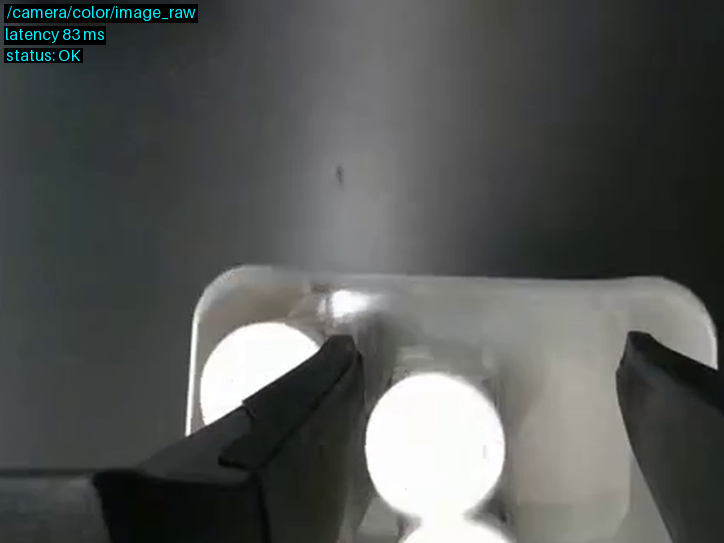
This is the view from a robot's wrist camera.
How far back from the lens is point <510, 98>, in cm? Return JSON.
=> {"estimate_cm": 28.1}
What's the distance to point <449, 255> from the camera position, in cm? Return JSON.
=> {"estimate_cm": 28.5}
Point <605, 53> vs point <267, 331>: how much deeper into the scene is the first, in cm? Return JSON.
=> {"estimate_cm": 8.9}
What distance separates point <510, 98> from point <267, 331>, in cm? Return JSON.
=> {"estimate_cm": 18.4}
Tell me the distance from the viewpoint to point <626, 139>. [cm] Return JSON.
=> {"estimate_cm": 26.8}
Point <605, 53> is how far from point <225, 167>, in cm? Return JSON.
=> {"estimate_cm": 21.3}
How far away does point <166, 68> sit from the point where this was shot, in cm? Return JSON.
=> {"estimate_cm": 32.1}
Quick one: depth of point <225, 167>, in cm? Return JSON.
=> {"estimate_cm": 31.2}
